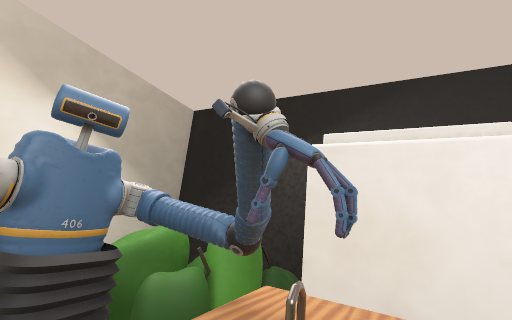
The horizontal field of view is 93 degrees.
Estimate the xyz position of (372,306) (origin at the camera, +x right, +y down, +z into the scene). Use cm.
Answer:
(48.2, 60.6, 100.8)

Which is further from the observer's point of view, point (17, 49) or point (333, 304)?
point (17, 49)

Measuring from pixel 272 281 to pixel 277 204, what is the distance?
93.0cm

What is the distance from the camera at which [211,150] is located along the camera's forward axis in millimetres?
3544

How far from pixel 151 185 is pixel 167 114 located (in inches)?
39.96

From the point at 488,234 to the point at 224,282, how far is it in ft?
4.987

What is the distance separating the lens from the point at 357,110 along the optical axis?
2718 mm

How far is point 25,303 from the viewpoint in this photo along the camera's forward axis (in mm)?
570

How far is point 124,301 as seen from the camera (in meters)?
1.619

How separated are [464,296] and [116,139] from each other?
3102 mm

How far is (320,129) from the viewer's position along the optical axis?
286.1 cm

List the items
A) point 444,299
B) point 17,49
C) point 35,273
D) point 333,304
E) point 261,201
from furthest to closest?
1. point 17,49
2. point 444,299
3. point 333,304
4. point 35,273
5. point 261,201

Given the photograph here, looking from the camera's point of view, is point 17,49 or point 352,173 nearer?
point 352,173

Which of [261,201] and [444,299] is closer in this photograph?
[261,201]

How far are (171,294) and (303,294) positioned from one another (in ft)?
4.579

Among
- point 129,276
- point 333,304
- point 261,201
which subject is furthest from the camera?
point 129,276

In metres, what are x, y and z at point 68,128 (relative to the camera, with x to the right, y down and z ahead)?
(-1.812, -0.304, 2.356)

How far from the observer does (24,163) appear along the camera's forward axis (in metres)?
0.669

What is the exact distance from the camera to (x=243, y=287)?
1825mm

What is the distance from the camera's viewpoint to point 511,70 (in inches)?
85.71

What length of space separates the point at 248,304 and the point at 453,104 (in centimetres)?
265.1

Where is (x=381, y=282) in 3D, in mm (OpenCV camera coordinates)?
(522, 510, 1015)

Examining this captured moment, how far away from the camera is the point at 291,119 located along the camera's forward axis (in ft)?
10.072
